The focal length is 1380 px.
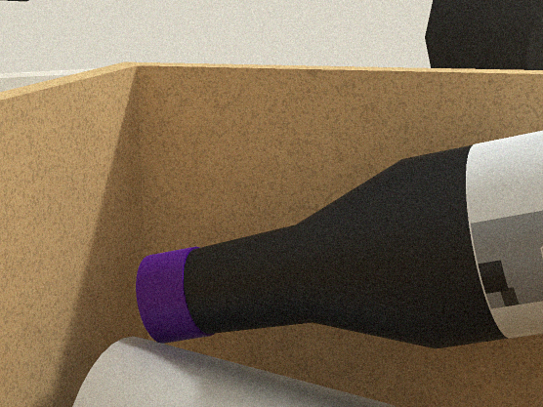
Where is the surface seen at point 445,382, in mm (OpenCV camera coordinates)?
(61, 63, 485)

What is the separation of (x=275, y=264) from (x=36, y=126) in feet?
0.288

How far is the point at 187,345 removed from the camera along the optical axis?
51.9 cm

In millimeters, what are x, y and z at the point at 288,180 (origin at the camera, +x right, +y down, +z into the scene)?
(6, -8, 490)

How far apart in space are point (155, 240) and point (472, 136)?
0.417 ft

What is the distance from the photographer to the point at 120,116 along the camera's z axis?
49.2 centimetres

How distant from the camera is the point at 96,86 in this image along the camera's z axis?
474mm

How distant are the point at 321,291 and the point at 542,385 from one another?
0.100 metres

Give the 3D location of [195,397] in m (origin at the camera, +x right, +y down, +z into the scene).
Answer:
(-0.023, 0.058, 0.414)

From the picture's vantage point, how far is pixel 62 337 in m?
0.461

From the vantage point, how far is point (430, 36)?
748 mm

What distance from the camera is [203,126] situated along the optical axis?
0.498 meters

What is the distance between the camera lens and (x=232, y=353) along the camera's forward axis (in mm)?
513

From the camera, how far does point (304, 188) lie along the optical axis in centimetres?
48.9

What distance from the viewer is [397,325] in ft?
1.351
